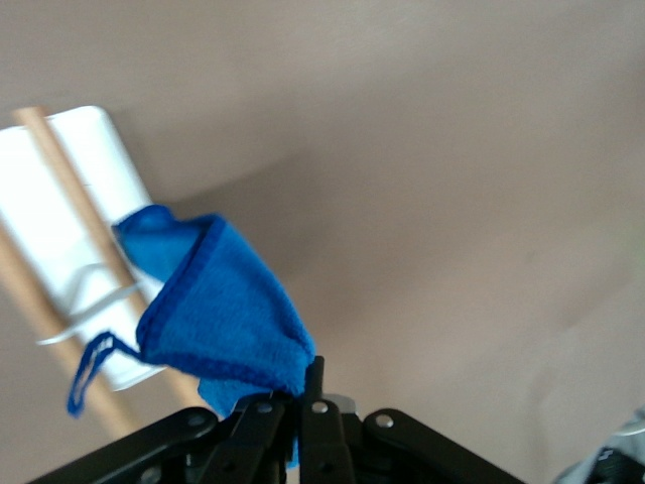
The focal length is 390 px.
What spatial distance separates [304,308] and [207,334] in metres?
0.30

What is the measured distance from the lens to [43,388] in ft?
1.14

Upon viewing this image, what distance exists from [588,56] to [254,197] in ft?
1.66

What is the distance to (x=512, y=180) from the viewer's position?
20.84 inches

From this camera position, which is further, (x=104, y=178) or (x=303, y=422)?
(x=104, y=178)

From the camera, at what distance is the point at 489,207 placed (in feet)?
1.72

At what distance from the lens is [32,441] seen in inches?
13.91

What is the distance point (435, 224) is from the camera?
49.1 cm

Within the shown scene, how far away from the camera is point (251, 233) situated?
0.39 metres

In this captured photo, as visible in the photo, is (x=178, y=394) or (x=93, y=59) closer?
(x=93, y=59)

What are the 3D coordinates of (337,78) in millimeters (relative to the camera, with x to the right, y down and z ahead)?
(12, -171, 395)

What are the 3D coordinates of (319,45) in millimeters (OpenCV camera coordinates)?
(-6, -197, 381)

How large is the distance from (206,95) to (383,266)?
26.9 cm

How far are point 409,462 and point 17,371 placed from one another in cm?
37.8

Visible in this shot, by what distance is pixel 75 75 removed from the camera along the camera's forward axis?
306 millimetres

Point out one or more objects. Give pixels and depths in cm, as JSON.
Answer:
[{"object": "towel", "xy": [217, 308], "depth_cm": 15.3}, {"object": "rod", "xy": [61, 171], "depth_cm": 23.0}, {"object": "tray", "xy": [95, 171], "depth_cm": 31.9}]

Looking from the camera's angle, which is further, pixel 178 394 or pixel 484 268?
pixel 484 268

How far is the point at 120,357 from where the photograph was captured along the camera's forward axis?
13.88 inches
